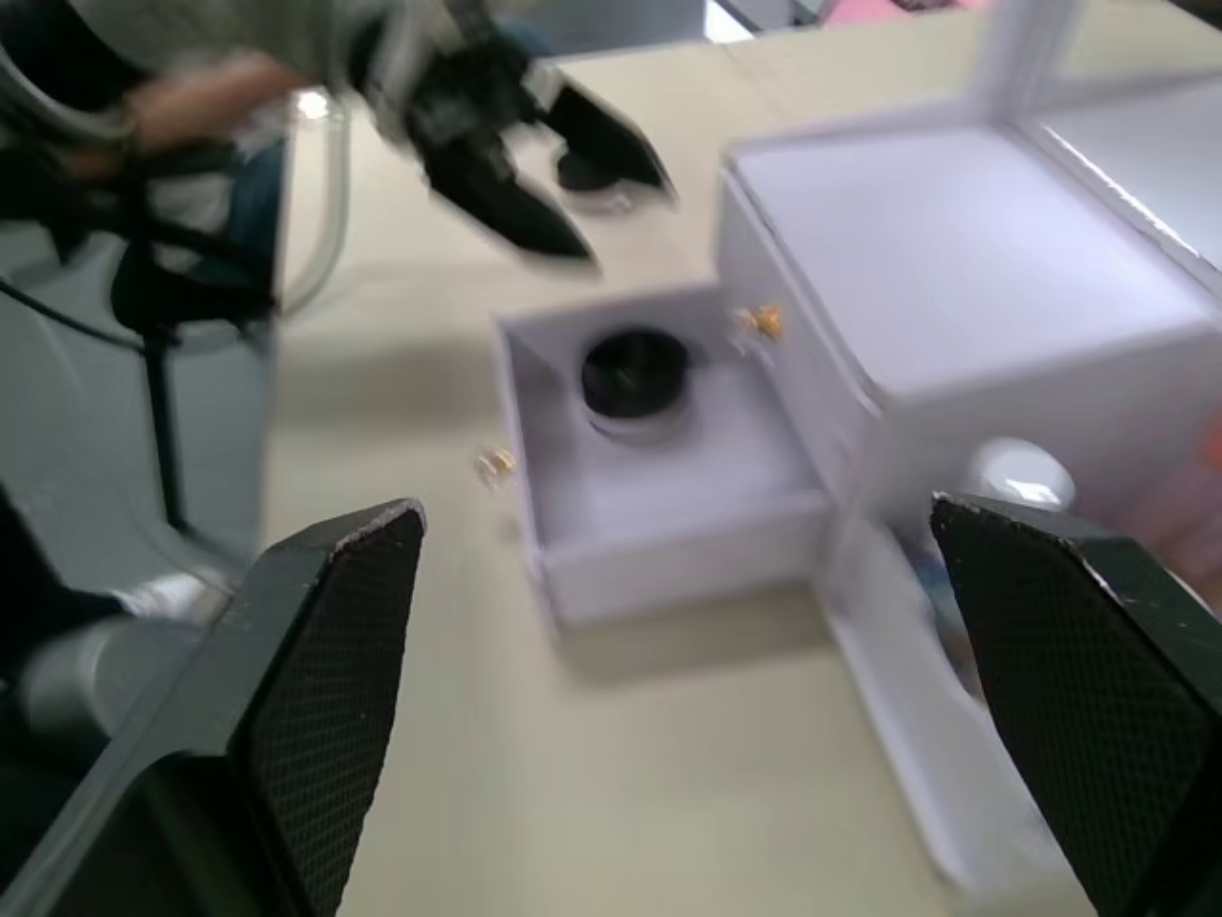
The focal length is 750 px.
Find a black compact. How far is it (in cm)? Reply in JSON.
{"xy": [634, 373], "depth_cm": 34.9}
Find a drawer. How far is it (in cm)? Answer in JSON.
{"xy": [829, 411], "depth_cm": 25.5}
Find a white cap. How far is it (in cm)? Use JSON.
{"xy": [1012, 469], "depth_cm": 20.9}
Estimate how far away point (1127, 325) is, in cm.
23.7
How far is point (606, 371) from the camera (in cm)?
35.1
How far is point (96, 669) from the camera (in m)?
0.423
